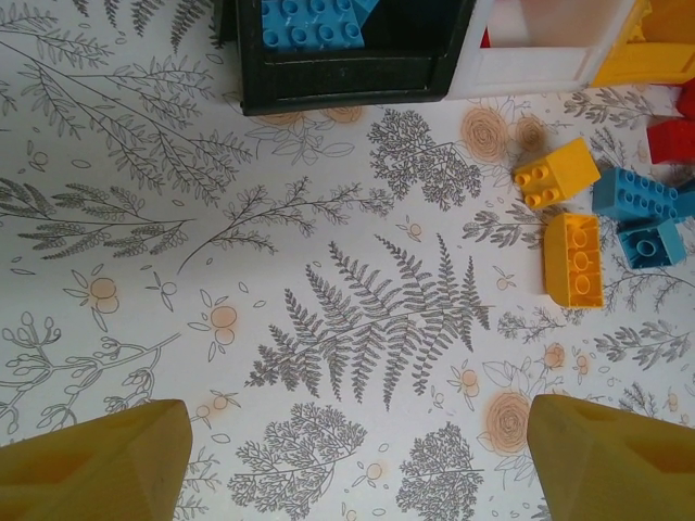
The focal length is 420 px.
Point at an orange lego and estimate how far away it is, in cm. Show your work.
Pixel: (551, 179)
Endpoints: (546, 156), (567, 198)
Apparent size = √((567 − 546)² + (198 − 156)²) = 47 px
Real size ≈ 3.0 cm
Distance from the camera = focal length × real size / apparent size = 420 × 3.0 / 47 = 26.8 cm
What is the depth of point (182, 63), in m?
0.227
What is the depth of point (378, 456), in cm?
24.1
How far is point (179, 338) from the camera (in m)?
0.211
